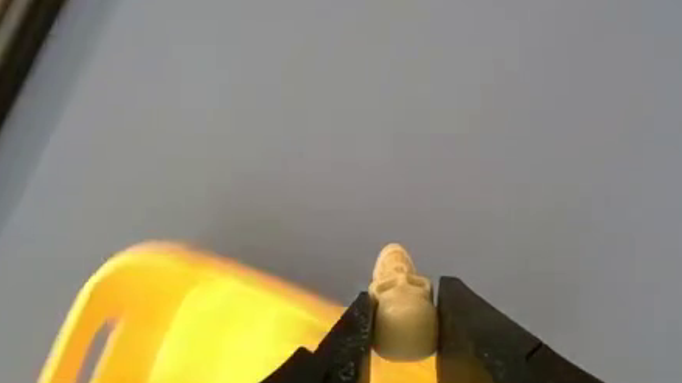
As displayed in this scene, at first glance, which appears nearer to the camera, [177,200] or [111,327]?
[111,327]

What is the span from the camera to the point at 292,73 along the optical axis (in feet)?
0.757

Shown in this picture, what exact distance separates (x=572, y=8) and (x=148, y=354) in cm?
23.1

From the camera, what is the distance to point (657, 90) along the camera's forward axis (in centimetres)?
20.3

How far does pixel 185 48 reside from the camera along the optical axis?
0.794 ft

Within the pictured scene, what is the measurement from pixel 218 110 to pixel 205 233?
57 millimetres

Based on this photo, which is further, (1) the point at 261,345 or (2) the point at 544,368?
(1) the point at 261,345

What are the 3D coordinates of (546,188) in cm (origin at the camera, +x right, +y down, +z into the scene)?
(8.3, -0.1, 20.5)

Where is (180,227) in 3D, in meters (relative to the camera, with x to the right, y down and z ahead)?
(-0.074, 0.017, 0.230)

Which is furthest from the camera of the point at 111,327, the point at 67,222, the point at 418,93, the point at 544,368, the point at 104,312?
the point at 67,222

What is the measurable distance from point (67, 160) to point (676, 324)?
27.7 cm

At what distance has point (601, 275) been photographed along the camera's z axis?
19.7cm

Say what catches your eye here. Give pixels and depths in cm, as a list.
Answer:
- cream-white trinket (401, 307): 9.5 cm

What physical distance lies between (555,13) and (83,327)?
222 millimetres

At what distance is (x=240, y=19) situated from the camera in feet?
0.785

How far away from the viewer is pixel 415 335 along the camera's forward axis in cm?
9.3

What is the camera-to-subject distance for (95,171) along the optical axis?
242 millimetres

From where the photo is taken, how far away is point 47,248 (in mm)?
241
